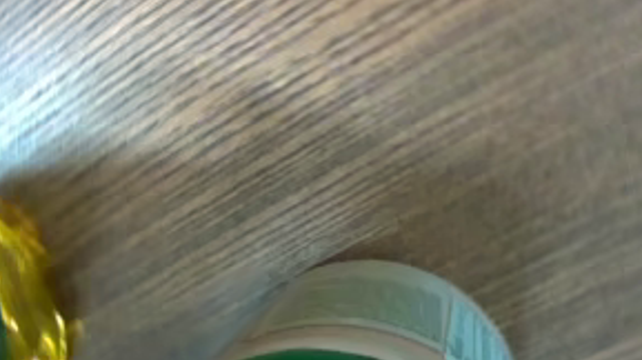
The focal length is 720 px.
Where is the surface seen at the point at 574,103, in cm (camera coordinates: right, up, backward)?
(5.4, 1.6, -15.3)

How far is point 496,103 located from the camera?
157 millimetres

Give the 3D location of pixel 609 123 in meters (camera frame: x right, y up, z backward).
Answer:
(0.061, 0.012, -0.152)

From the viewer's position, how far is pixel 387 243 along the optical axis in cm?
16.7

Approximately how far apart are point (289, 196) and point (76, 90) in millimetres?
58

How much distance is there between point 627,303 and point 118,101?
0.416ft

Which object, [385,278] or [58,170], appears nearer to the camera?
[385,278]

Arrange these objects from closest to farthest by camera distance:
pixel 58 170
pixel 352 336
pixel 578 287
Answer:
pixel 352 336, pixel 578 287, pixel 58 170

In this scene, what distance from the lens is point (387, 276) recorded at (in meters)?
0.152

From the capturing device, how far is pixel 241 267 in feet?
0.575

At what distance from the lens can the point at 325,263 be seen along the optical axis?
0.559ft

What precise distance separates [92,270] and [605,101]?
129mm

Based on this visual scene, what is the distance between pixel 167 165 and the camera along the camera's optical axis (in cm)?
17.5

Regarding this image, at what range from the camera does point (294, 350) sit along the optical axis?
107mm

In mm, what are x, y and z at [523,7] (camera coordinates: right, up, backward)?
(42, 36, -153)

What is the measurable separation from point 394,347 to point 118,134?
98mm

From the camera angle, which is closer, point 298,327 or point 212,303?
point 298,327

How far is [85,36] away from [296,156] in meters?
0.058

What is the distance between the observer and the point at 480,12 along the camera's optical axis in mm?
155

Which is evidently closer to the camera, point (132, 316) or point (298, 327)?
point (298, 327)

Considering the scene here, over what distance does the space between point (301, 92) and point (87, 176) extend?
2.31 inches

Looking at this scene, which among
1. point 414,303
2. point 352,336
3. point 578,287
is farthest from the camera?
point 578,287

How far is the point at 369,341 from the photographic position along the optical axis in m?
0.110
